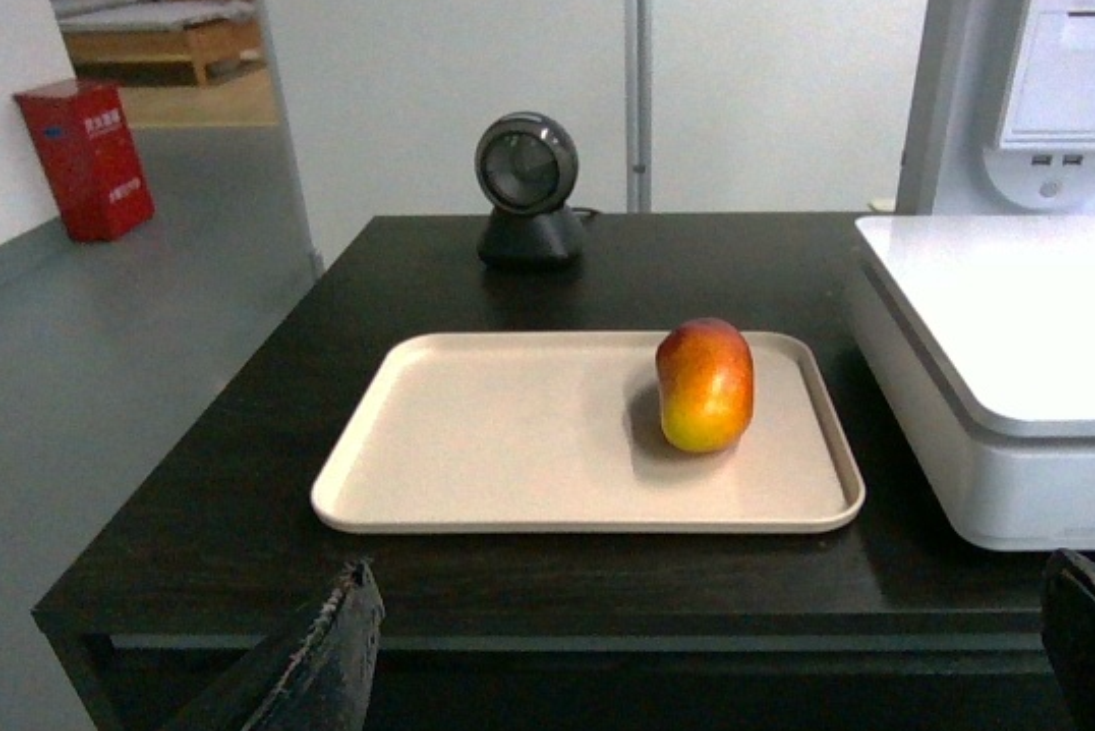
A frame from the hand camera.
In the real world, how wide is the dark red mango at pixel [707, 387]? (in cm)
5.6 centimeters.
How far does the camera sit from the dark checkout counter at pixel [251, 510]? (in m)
0.454 meters.
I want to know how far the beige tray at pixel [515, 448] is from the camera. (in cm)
50.2 centimeters.
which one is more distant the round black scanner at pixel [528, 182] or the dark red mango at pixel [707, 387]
The round black scanner.
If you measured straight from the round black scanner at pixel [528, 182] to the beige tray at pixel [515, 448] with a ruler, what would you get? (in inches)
12.8 inches.
